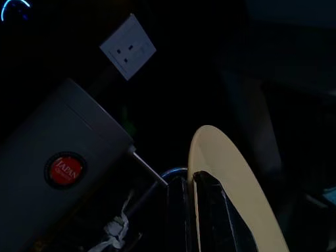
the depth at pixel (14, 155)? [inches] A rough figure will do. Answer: 12in
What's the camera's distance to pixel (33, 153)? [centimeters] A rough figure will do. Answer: 29cm
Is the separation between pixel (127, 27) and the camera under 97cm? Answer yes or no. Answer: yes
